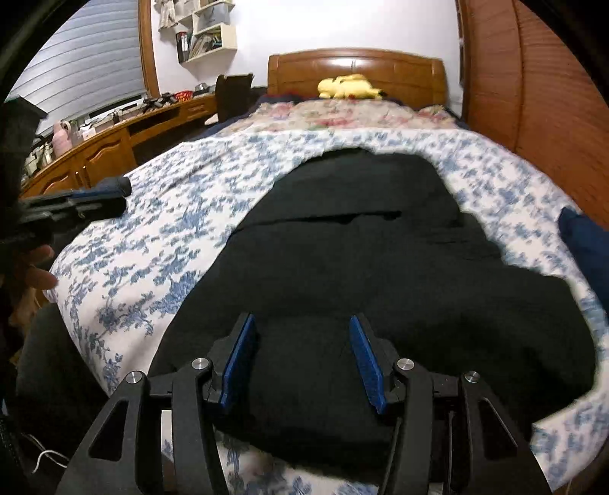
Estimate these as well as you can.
* **deeper object, the black garment seen at (x=342, y=266) vs the spot at (x=453, y=166):** spot at (x=453, y=166)
* **lens-to-spot at (x=206, y=382) distance (centimeters):** 7
* **depth to the spot at (x=306, y=97) (centimeters):** 148
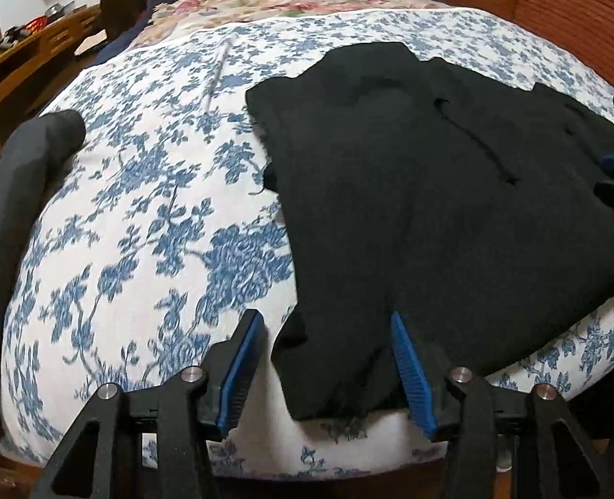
* **deeper object, the spot at (x=119, y=246) vs the large black garment seen at (x=432, y=209):** spot at (x=119, y=246)
* **lens-to-spot at (x=285, y=194) distance (centimeters):** 16
* **depth to the bed seen at (x=149, y=219) (centimeters):** 19
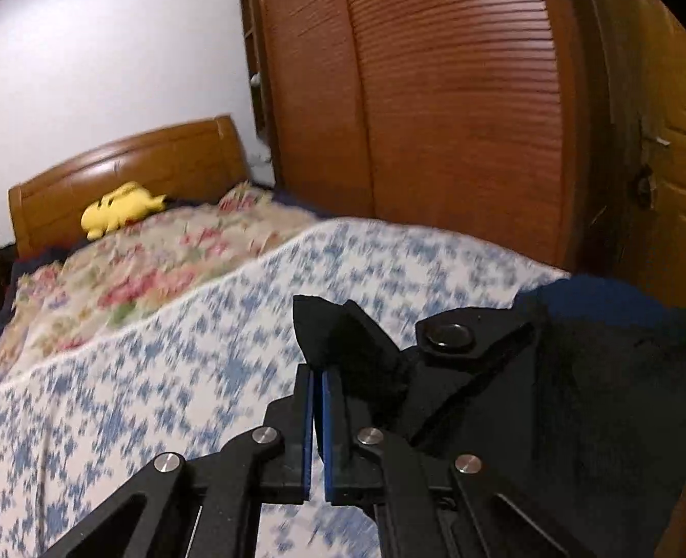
* **deeper object, the floral quilt seen at (x=147, y=264) vs the louvred wardrobe seen at (x=429, y=105):** floral quilt
* **lens-to-spot at (x=136, y=241) distance (centimeters):** 116
* **depth to the spot at (x=335, y=68) (centimeters):** 98
